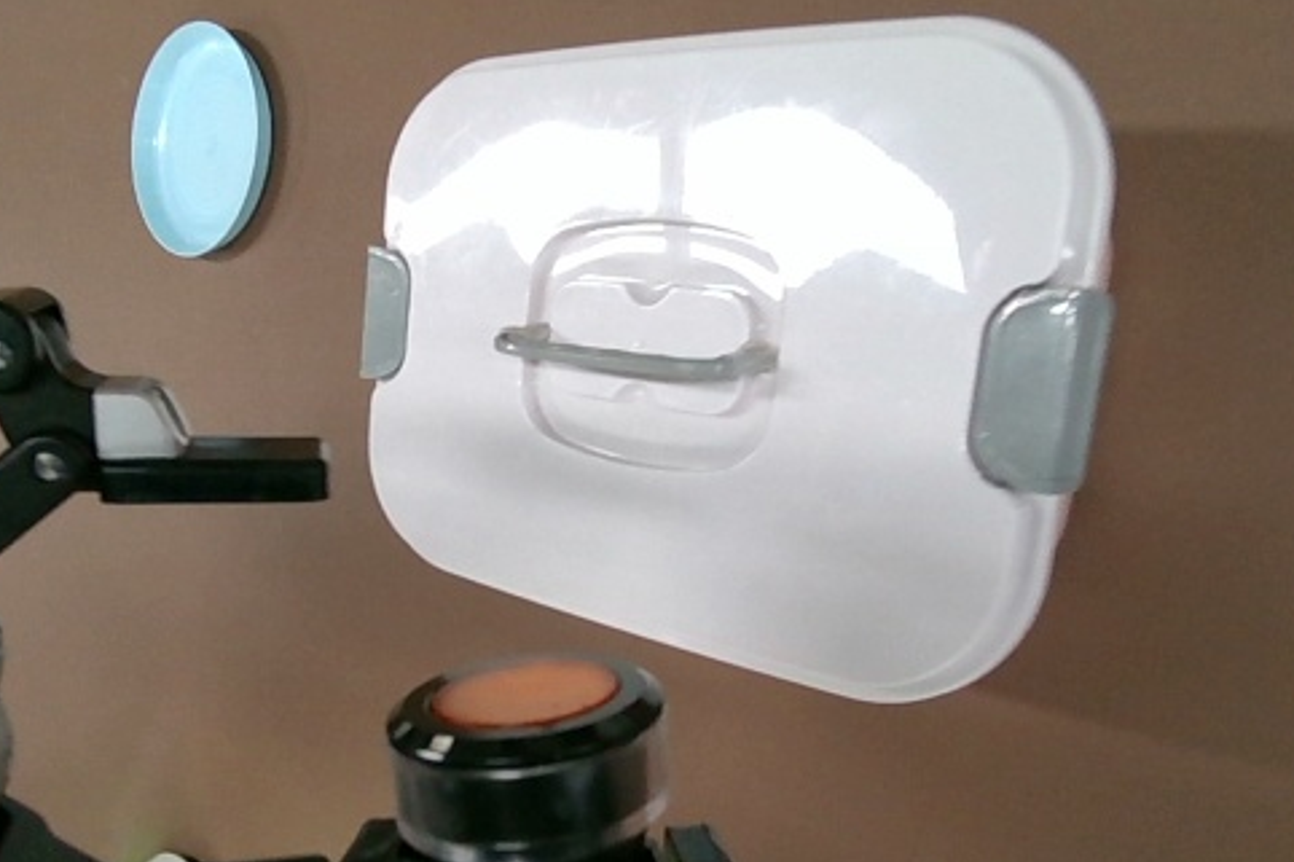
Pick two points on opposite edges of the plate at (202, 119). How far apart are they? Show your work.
True size ~ 18.5 cm
Edge pixels: (202, 22), (202, 253)
Apparent size = 253 - 22 = 231 px
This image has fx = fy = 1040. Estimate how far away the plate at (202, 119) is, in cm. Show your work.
Distance = focal length * true size / apparent size = 1040 * 18.5 / 231 = 83.3 cm
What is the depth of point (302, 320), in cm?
80.2
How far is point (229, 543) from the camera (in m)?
0.885
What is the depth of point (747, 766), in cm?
58.5
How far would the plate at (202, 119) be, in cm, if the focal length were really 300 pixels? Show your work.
Distance = focal length * true size / apparent size = 300 * 18.5 / 231 = 24.0 cm
